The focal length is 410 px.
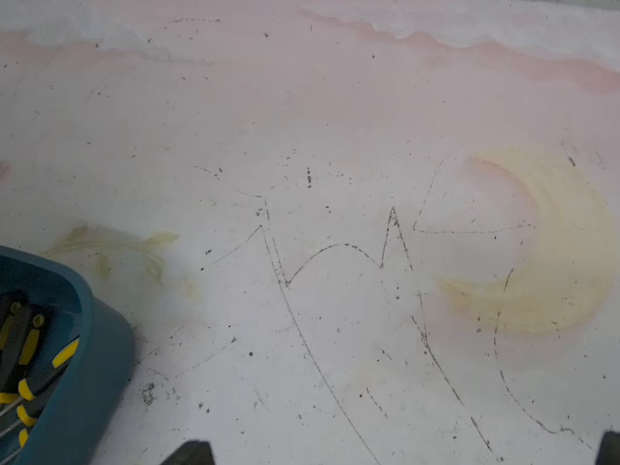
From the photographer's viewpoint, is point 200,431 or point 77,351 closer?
point 77,351

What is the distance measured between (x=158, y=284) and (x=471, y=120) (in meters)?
0.29

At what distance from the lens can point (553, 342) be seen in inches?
9.93

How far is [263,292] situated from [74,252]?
0.17 meters

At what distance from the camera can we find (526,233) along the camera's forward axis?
29.0 centimetres

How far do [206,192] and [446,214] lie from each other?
206mm

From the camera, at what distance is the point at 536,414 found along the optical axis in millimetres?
238

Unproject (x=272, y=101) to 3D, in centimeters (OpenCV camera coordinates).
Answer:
(-3.2, -11.8, 41.1)

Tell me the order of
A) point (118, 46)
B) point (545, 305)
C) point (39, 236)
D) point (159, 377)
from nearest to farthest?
point (545, 305) < point (159, 377) < point (39, 236) < point (118, 46)

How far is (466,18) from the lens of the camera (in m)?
0.40

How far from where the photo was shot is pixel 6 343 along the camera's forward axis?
34.0cm

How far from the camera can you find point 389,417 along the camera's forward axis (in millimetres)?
263

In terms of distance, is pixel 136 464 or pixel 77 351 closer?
pixel 77 351

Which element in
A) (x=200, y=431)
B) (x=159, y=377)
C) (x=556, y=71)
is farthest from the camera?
(x=556, y=71)

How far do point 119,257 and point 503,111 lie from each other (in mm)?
346

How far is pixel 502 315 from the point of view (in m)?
0.27

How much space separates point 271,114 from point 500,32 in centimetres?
24.4

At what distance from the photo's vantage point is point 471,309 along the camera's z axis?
0.909 ft

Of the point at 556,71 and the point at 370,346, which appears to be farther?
the point at 556,71

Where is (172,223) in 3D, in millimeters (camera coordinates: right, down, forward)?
(-109, -8, 375)

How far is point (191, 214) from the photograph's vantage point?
1.228 feet

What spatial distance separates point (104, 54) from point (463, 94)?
383 mm

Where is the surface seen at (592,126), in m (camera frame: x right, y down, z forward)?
(0.247, -0.088, 0.315)
